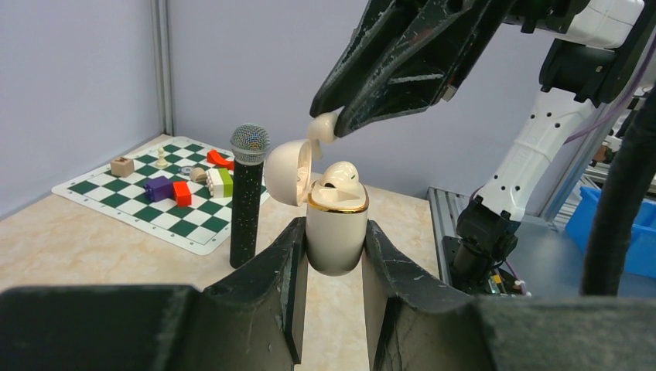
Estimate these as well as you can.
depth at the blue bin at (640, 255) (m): 0.672
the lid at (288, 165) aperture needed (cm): 1.7
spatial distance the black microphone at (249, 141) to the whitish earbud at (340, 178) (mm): 320
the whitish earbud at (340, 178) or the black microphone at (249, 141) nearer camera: whitish earbud
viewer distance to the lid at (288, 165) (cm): 11.3
